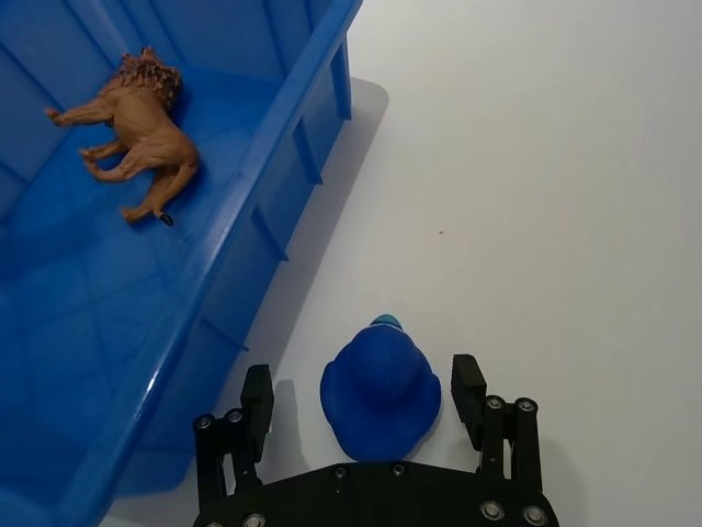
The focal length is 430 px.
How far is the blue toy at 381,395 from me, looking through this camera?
The camera is 15.2 centimetres from the blue toy at 381,395.
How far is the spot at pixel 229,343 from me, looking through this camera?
The camera is 18.2 centimetres from the spot at pixel 229,343.
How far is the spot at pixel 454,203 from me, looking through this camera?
The camera is 22.4 centimetres from the spot at pixel 454,203.
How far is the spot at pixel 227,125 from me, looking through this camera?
The camera is 24.9 centimetres from the spot at pixel 227,125.
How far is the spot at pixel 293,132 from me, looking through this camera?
The camera is 18.2 centimetres from the spot at pixel 293,132.
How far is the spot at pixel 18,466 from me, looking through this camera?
The camera is 15.0 centimetres from the spot at pixel 18,466.
